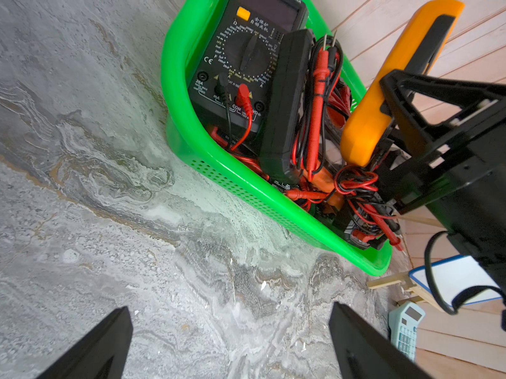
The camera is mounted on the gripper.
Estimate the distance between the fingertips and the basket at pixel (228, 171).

The fingertips are 86 mm from the basket at pixel (228, 171).

